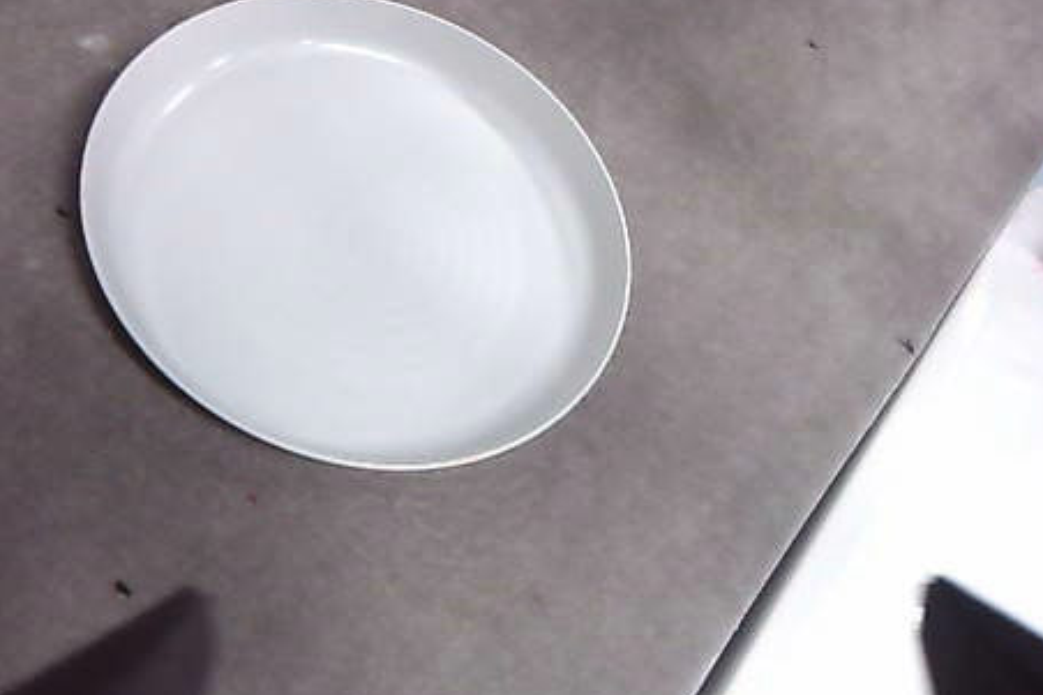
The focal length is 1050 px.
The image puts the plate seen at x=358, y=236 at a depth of 36.9 centimetres.
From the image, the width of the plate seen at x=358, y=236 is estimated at 18.7 centimetres.
